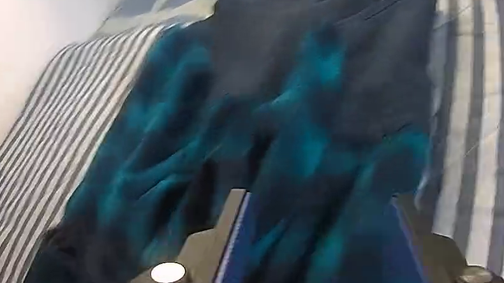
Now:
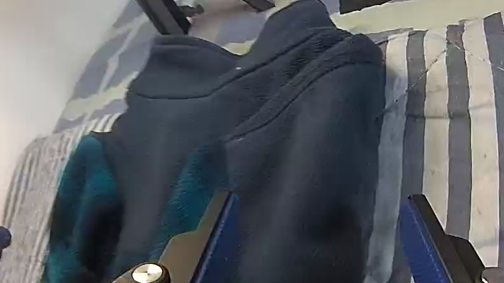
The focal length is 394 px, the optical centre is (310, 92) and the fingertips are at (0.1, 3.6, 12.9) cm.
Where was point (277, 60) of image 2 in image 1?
out of view
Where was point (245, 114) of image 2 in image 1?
[341, 16]
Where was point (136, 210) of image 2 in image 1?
[228, 81]
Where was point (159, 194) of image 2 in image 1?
[261, 65]
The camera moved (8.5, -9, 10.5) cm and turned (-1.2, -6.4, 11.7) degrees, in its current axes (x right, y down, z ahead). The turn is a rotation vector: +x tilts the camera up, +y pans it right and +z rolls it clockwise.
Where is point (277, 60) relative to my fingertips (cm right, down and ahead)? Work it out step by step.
Match in image 1: out of view, so can't triangulate
Depth: about 22.5 cm
Right of the camera = (x - centre x) * depth / focal length = (277 - 310) * 22.5 / 394 = -1.9 cm
Down from the camera = (y - centre y) * depth / focal length = (60 - 92) * 22.5 / 394 = -1.8 cm
From the fingertips = (right, down, depth) - fingertips = (-1.9, -1.8, 22.5) - (0.1, 3.6, 12.9) = (-2.0, -5.4, 9.6) cm
Between the fingers? no
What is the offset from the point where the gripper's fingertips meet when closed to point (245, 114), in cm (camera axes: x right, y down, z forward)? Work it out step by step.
Match in image 1: (341, 16)
Lens distortion: small
Corrected for the turn = (341, 16) rotated by (1.2, 6.4, -11.7) degrees = (368, -3)
Disparity in x = 368 - 245 = 123 px
Pixels from centre = 368 - 310 = 58 px
Depth = (focal length * move right - pixels from centre * move ahead) / disparity = (394 * 8.5 - 58 * 10.5) / 123 = (3349 - 609) / 123 = 2740 / 123 = 22.3 cm
Right of the camera = (x - centre x) * depth / focal length = (245 - 310) * 22.3 / 394 = -3.7 cm
Down from the camera = (y - centre y) * depth / focal length = (114 - 92) * 22.3 / 394 = 1.2 cm
From the fingertips = (right, down, depth) - fingertips = (-3.7, 1.2, 22.3) - (0.1, 3.6, 12.9) = (-3.8, -2.4, 9.4) cm
Between the fingers? no
